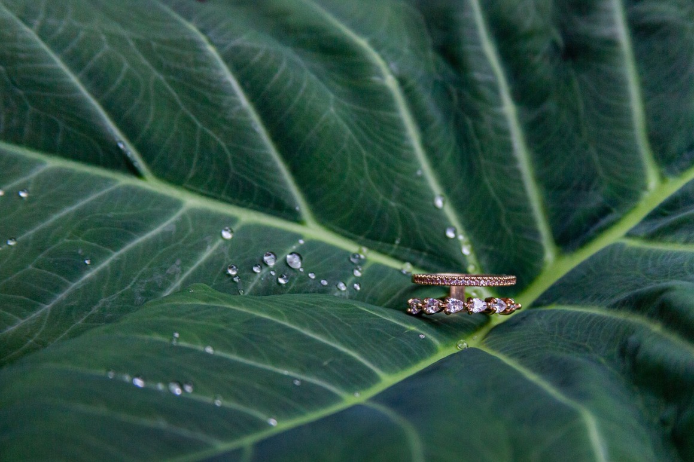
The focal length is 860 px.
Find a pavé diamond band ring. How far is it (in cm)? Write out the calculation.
Pixel: (459, 294)
Opposite edges: (407, 300), (519, 303)
Span in pixels = sqrt((519 - 407)**2 + (303 - 300)**2) = 112 px
True span ~ 2.1 cm
Depth = focal length * true span / span in pixels = 860 * 2.1 / 112 = 16.1 cm
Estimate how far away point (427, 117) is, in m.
0.18
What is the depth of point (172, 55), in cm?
16.5
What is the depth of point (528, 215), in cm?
18.1
